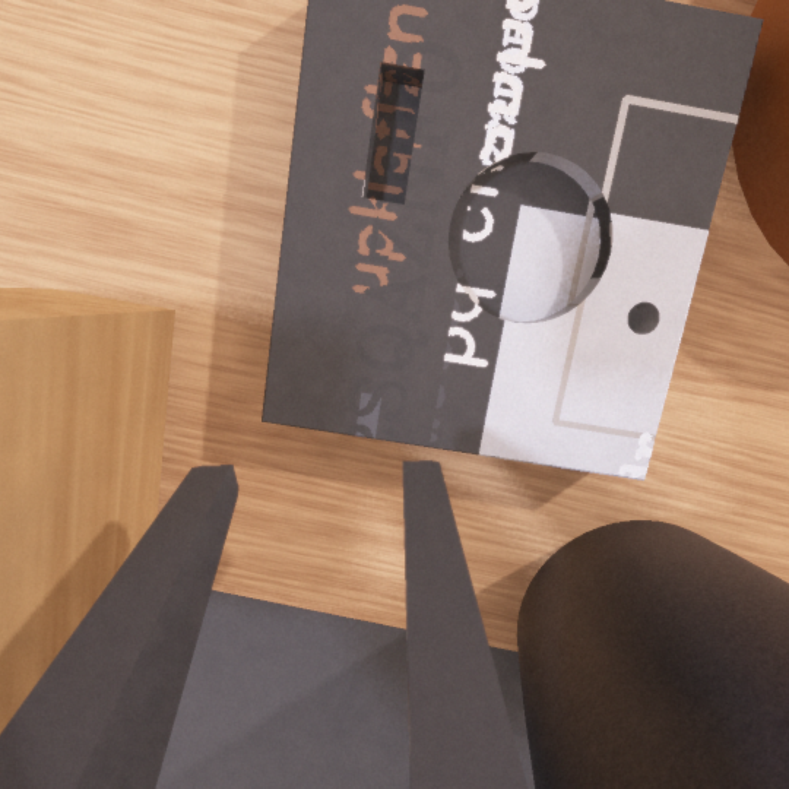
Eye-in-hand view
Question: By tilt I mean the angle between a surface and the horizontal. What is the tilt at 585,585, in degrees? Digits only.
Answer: 83

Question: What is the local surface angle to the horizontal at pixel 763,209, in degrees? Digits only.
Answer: 90

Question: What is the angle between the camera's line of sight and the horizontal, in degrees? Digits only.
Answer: 79

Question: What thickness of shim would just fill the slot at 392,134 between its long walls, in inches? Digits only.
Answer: 0.3

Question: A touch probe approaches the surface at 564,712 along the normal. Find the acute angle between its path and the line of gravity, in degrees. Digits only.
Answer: 85

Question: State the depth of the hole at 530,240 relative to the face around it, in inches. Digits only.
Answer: 0.3

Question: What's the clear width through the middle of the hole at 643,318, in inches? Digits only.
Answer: 0.3

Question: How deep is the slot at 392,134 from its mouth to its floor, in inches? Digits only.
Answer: 0.4

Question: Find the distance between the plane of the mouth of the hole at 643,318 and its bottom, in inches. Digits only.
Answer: 0.4

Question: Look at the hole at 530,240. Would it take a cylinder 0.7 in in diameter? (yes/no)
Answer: Yes.

